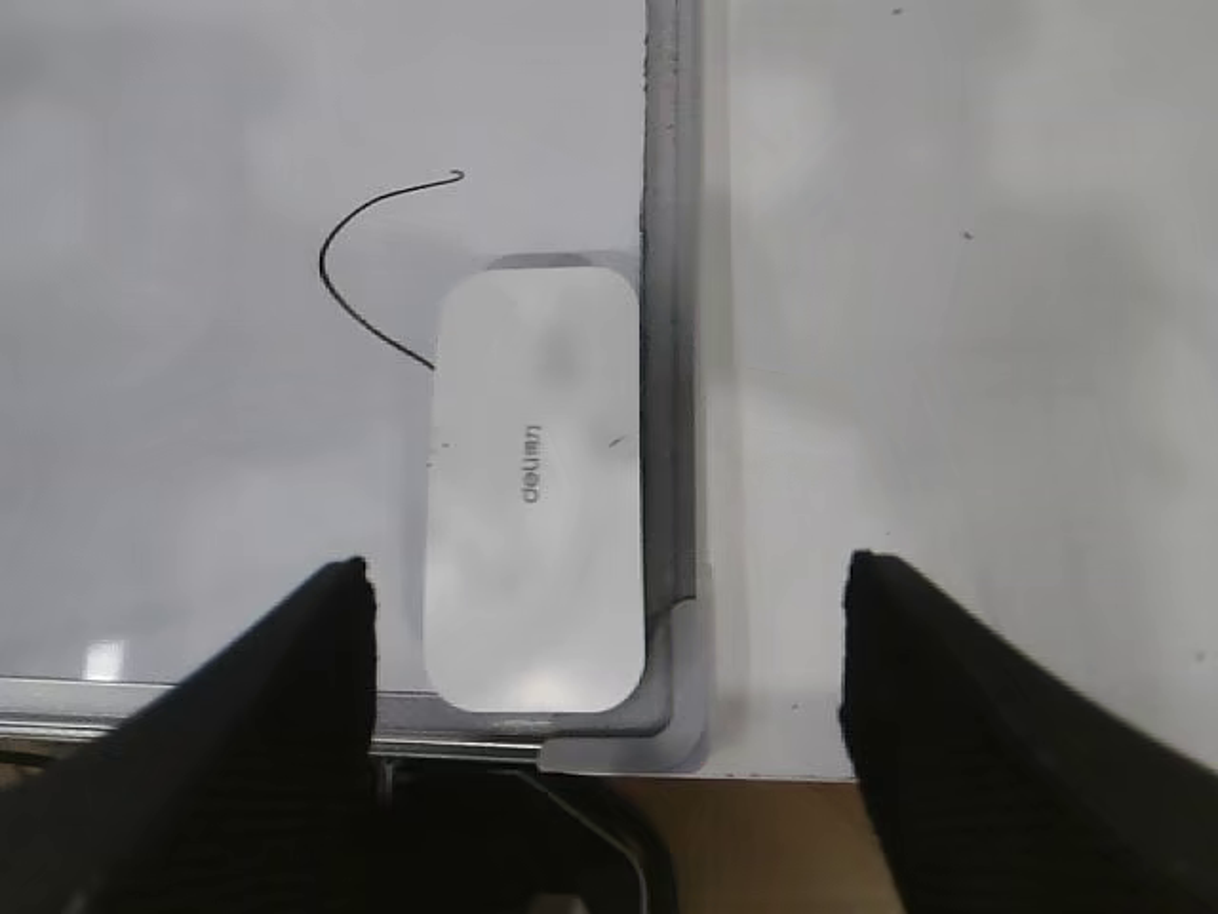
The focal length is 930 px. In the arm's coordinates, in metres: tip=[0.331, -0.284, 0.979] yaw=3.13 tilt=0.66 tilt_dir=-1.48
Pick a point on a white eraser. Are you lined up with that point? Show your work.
White eraser: at (533, 486)
Spot straight below the gripper: (636, 627)
Error right in the picture ≈ -0.027 m
Error up in the picture ≈ 0.039 m
Picture right, in the arm's axes = (cos(yaw), sin(yaw)) = (cos(3.13), sin(3.13)) = (-1.000, 0.012)
Picture up, in the arm's axes = (-sin(yaw), cos(yaw)) = (-0.012, -1.000)
Move = error right * picture right + error up * picture up = -0.027 * (-1.000, 0.012) + 0.039 * (-0.012, -1.000) = (0.027, -0.039) m
Target = tip + move = (0.331, -0.284) + (0.027, -0.039) = (0.358, -0.323) m
Distance to move = sqrt(0.027^2 + (-0.039)^2) = 0.047 m
Lined up (within 0.02 m)? 0.047 >= 0.02, so no
